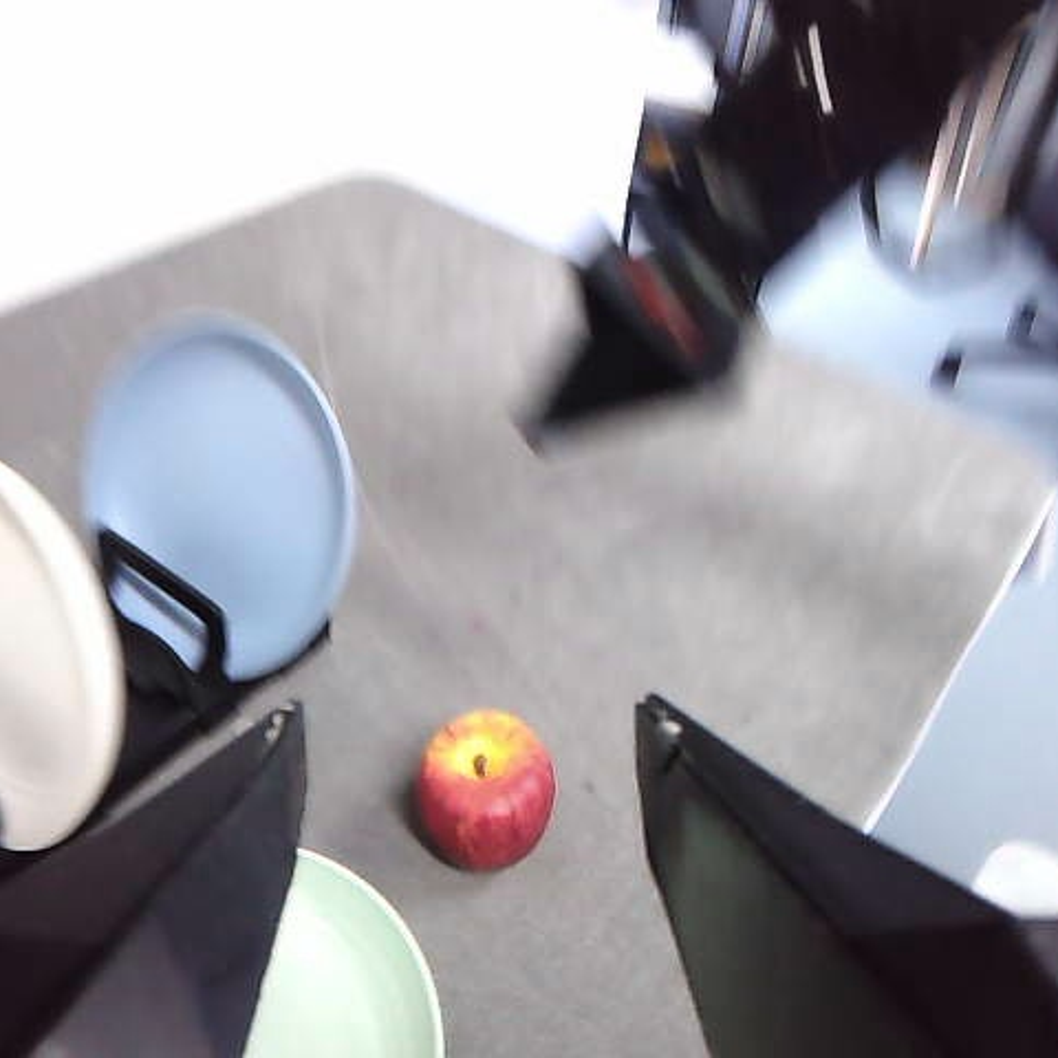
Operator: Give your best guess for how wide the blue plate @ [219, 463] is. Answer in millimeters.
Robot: 186
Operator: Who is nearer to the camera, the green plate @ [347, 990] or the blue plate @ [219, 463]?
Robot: green plate
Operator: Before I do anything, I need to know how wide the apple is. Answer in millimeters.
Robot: 74
